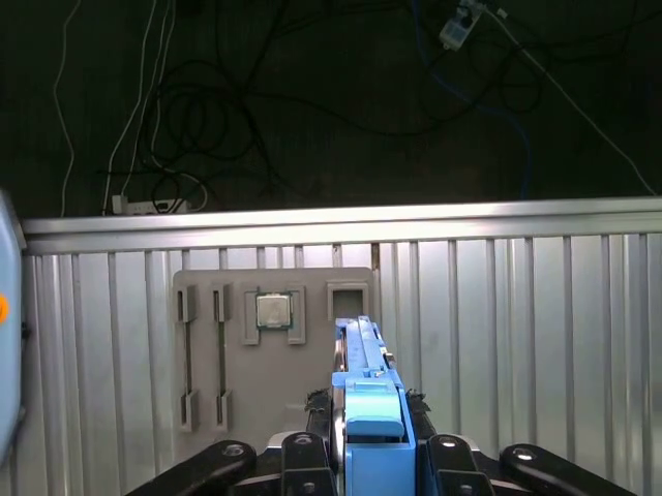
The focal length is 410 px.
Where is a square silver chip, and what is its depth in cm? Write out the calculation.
Location: (274, 307)
Edge pixels: (257, 311), (291, 311)
Size in the image = 291 - 257 = 34 px
True size: about 3.4 cm
Depth = focal length * true size / size in the image = 410 * 3.4 / 34 = 41.0 cm
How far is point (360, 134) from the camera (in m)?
1.24
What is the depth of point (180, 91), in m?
1.26
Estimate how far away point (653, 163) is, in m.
1.24
